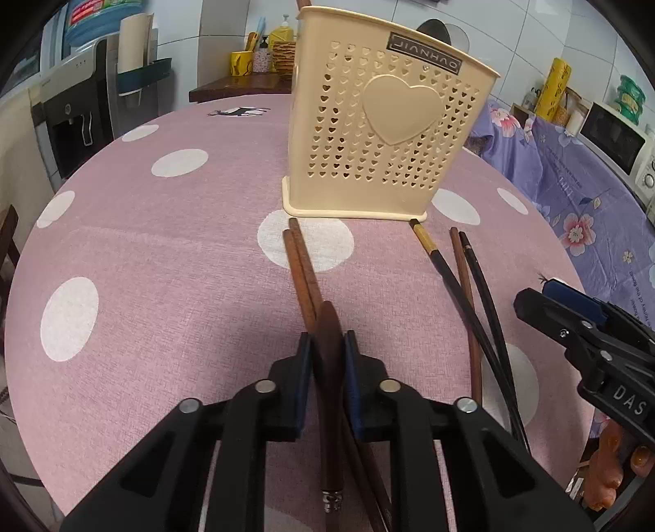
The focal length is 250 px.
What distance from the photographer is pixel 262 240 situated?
17.2 cm

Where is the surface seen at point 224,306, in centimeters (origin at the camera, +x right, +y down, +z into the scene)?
(-6.0, 1.9, 13.5)

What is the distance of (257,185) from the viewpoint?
0.700 ft

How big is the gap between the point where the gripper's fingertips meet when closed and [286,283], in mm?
45

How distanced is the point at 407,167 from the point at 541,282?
206 mm

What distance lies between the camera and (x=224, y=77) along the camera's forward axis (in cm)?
64.2

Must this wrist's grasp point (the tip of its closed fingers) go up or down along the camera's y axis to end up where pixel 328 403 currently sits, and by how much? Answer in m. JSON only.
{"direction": "down", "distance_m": 0.023}

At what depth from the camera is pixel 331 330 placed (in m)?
0.117

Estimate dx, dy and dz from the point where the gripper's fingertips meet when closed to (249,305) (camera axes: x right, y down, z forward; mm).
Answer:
(-45, -17, 9)

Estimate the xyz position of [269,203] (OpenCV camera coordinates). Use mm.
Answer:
(-48, -59, 199)

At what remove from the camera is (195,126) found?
0.980 feet

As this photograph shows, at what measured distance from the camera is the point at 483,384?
129 millimetres

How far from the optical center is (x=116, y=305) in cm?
11.8

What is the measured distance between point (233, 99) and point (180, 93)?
36.4 centimetres

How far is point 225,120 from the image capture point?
321 millimetres

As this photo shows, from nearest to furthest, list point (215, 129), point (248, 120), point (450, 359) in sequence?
point (450, 359), point (215, 129), point (248, 120)

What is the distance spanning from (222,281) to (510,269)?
0.258m

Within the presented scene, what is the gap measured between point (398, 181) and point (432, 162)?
0.032 meters

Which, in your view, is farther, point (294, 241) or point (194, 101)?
point (194, 101)

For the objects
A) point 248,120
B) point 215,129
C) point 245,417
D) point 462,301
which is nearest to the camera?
point 245,417

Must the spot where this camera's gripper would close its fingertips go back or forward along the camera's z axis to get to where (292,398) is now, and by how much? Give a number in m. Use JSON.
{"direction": "back", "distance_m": 0.057}

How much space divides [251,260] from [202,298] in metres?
0.041

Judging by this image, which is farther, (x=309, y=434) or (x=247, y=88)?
(x=247, y=88)

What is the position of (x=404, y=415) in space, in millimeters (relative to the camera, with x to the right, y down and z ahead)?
(22, 41, 63)

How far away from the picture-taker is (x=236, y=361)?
4.63 inches

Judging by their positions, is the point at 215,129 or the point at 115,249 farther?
the point at 215,129

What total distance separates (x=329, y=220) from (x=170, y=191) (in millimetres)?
152
